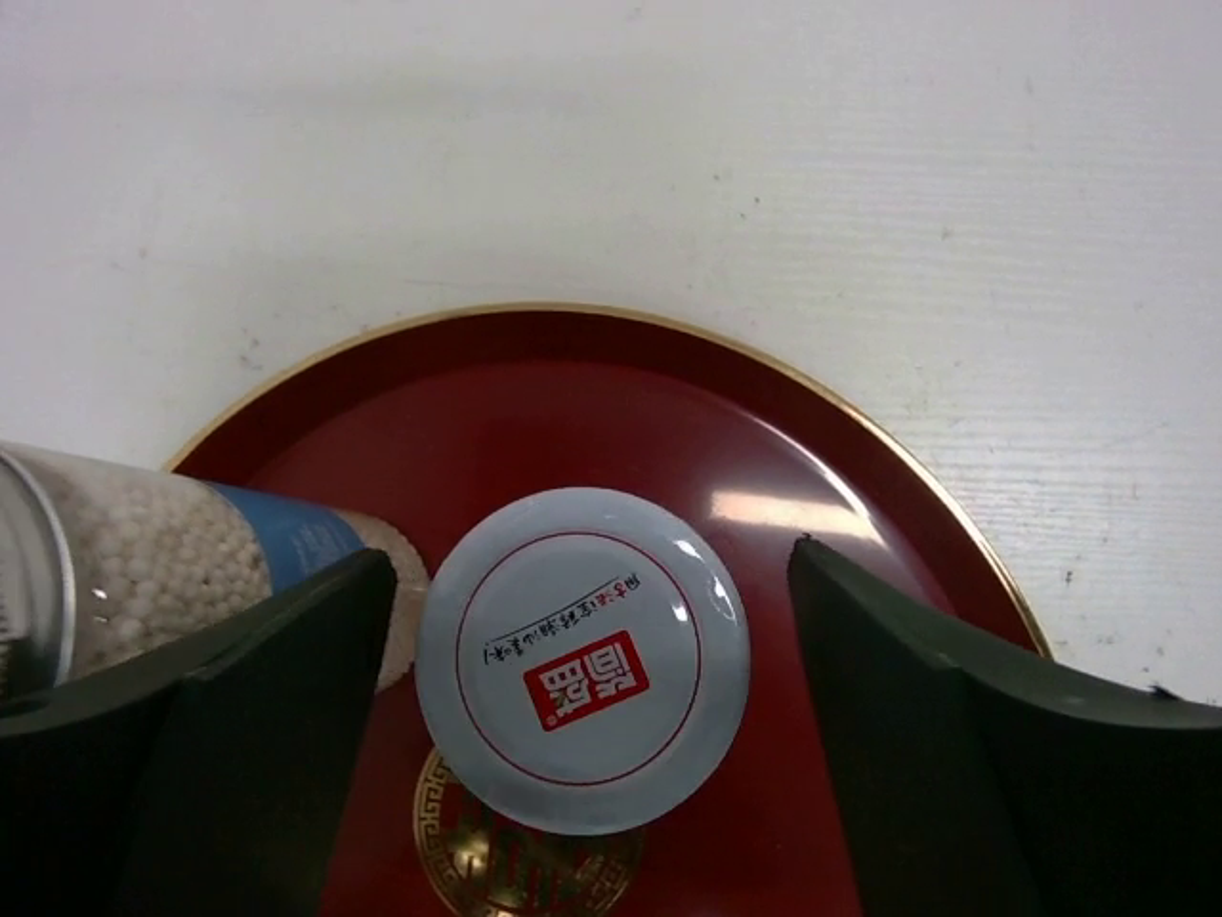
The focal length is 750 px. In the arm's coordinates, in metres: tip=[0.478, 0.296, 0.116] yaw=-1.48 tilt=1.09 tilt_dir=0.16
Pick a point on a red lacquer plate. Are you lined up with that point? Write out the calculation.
Red lacquer plate: pixel (440, 419)
Spot straight below the gripper: (589, 562)
Offset right in the image ~ -0.061 m
Offset up in the image ~ 0.055 m
Image right, in the arm's axes = (cos(yaw), sin(yaw)) = (cos(-1.48), sin(-1.48)) = (0.091, -0.996)
Image up, in the arm's axes = (-sin(yaw), cos(yaw)) = (0.996, 0.091)
Move = offset right * image right + offset up * image up = -0.061 * (0.091, -0.996) + 0.055 * (0.996, 0.091) = (0.049, 0.066) m
Target = tip + move = (0.478, 0.296) + (0.049, 0.066) = (0.527, 0.362) m
Distance to move = sqrt(0.049**2 + 0.066**2) = 0.082 m
Lined up (within 0.02 m)? 0.082 >= 0.02, so no
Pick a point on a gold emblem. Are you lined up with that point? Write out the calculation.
Gold emblem: pixel (493, 868)
Spot straight below the gripper: (589, 562)
Offset right in the image ~ -0.043 m
Offset up in the image ~ -0.081 m
Image right, in the arm's axes = (cos(yaw), sin(yaw)) = (cos(-1.48), sin(-1.48)) = (0.091, -0.996)
Image up, in the arm's axes = (-sin(yaw), cos(yaw)) = (0.996, 0.091)
Move = offset right * image right + offset up * image up = -0.043 * (0.091, -0.996) + (-0.081) * (0.996, 0.091) = (-0.085, 0.035) m
Target = tip + move = (0.478, 0.296) + (-0.085, 0.035) = (0.393, 0.331) m
Distance to move = sqrt((-0.085)**2 + 0.035**2) = 0.092 m
Lined up (within 0.02 m)? 0.092 >= 0.02, so no
